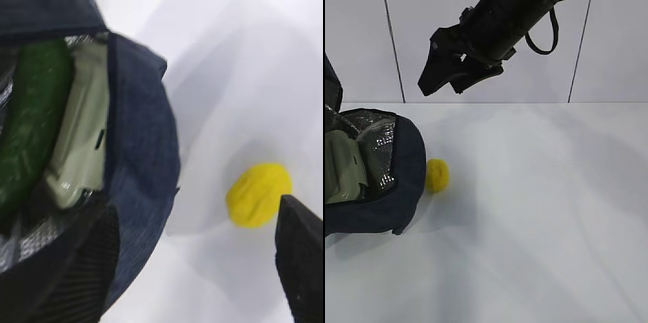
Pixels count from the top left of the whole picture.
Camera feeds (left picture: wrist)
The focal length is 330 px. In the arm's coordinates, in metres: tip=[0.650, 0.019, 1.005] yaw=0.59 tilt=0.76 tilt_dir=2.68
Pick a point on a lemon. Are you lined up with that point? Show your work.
Lemon: at (258, 195)
Spot straight below the gripper: (289, 219)
Offset right in the picture: about -0.029 m
Offset up in the picture: about 0.024 m
Picture right, in the arm's axes = (cos(yaw), sin(yaw)) = (cos(0.59), sin(0.59)) = (0.831, 0.556)
Picture up, in the arm's axes = (-sin(yaw), cos(yaw)) = (-0.556, 0.831)
Move = offset right * picture right + offset up * picture up = -0.029 * (0.831, 0.556) + 0.024 * (-0.556, 0.831) = (-0.037, 0.004) m
Target = tip + move = (0.650, 0.019) + (-0.037, 0.004) = (0.613, 0.023) m
Length of the move = sqrt((-0.037)^2 + 0.004^2) = 0.037 m
Lined up (within 0.02 m)? 0.037 >= 0.02, so no
